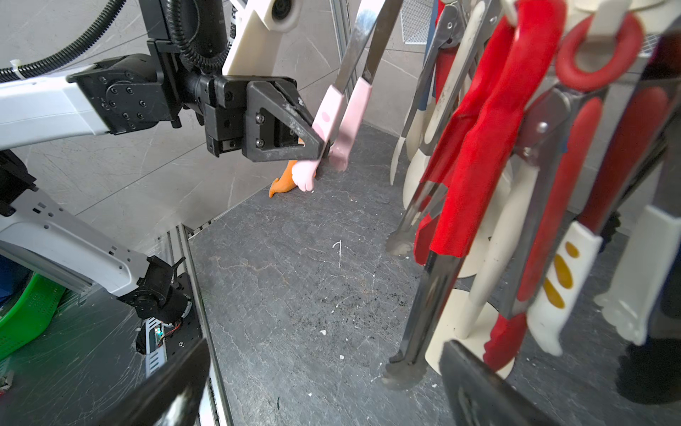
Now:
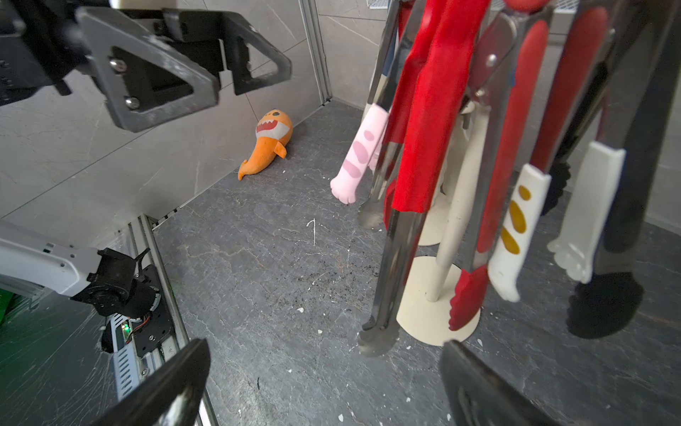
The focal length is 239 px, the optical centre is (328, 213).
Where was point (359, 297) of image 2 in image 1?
[383, 325]
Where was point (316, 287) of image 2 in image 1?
[339, 311]
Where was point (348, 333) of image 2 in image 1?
[370, 362]
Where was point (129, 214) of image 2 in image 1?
[169, 223]
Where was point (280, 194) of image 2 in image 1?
[308, 213]
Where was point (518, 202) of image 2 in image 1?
[565, 258]
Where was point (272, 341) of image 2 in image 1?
[294, 361]
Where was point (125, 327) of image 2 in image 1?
[157, 330]
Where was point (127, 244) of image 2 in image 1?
[165, 251]
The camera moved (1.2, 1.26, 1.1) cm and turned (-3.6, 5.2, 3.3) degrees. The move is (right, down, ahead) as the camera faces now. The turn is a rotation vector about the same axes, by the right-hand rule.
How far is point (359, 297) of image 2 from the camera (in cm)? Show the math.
In image 1: (383, 325)
Lens distortion: small, but non-square pixels can throw off triangulation
Depth by eye ~ 42.6 cm
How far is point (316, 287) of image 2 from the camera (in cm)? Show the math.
In image 1: (339, 311)
Lens distortion: small
Without the rotation = (339, 311) rotated by (3.6, -5.2, -3.3) degrees = (322, 294)
Parallax in y = 294 - 287 = 7 px, too small to triangulate
Depth by eye ~ 45.5 cm
